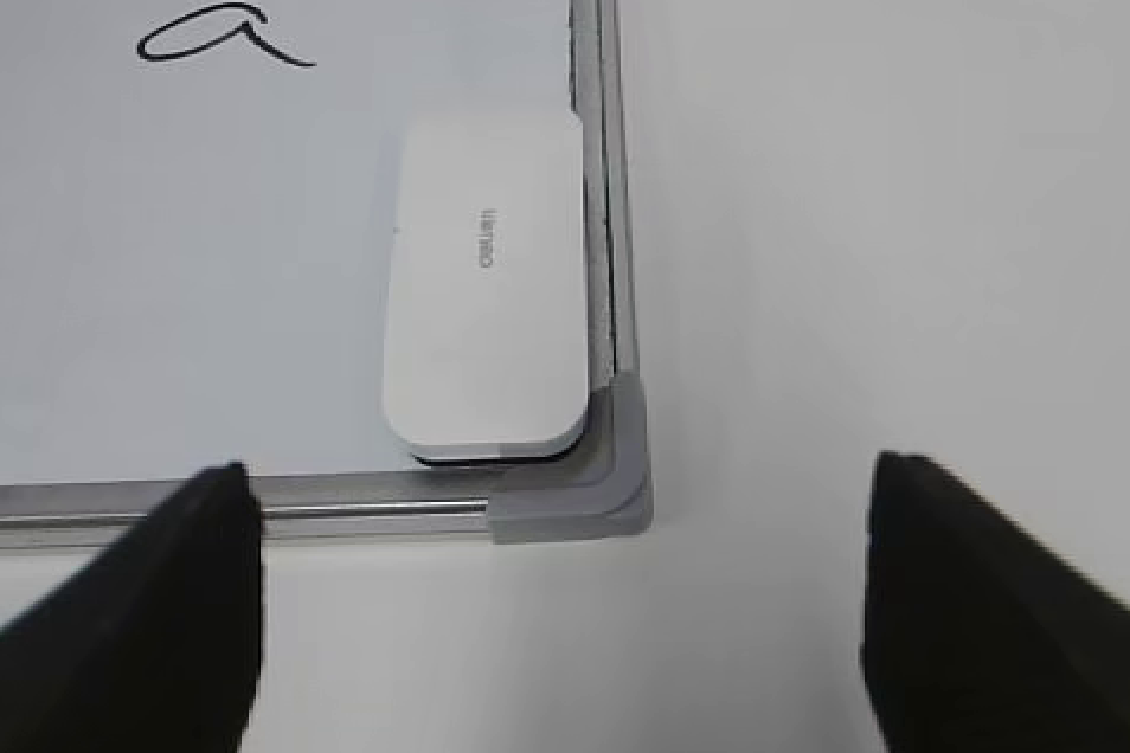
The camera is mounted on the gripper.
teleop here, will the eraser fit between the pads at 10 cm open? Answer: yes
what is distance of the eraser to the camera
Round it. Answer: Around 35 cm.
